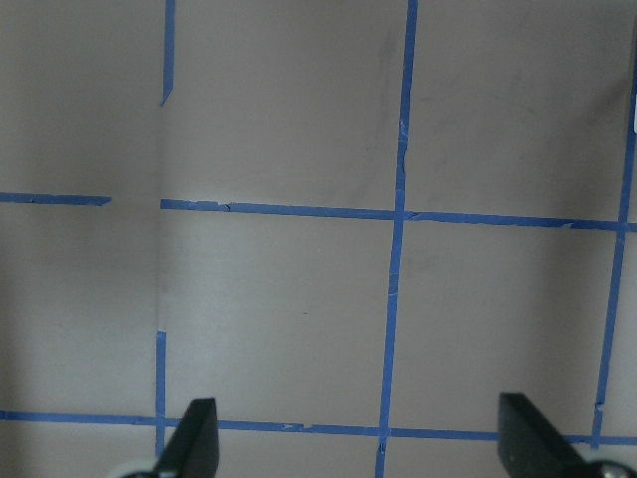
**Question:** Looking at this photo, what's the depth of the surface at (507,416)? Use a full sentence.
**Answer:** The distance between the lens and the surface at (507,416) is 0.138 meters.

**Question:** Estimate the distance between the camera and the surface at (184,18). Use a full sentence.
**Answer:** The surface at (184,18) sits 0.461 meters from the camera.

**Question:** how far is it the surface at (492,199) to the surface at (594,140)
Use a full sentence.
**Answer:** The straight-line distance between the surface at (492,199) and the surface at (594,140) is 0.122 meters.

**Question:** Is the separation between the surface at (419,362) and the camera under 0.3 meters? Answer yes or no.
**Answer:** No.

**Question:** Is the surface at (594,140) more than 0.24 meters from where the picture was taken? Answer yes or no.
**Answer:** Yes.

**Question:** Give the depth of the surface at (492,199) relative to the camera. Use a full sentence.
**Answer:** The surface at (492,199) has a depth from the camera of 0.483 meters.

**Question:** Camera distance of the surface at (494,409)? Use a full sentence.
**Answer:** The surface at (494,409) lies at roughly 0.507 meters from the camera.

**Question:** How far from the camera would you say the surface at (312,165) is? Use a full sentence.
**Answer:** Relative to the camera, the surface at (312,165) sits at a depth of 0.478 meters.

